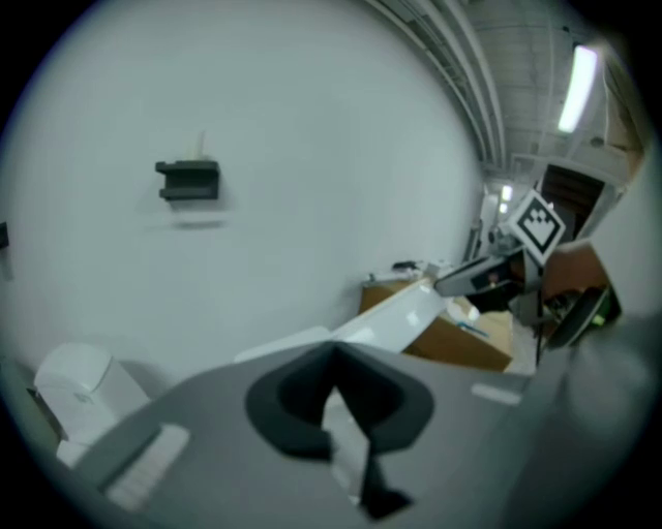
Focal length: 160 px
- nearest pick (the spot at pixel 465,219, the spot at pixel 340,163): spot at pixel 340,163
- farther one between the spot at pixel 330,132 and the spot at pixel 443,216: spot at pixel 443,216
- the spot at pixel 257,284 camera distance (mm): 565
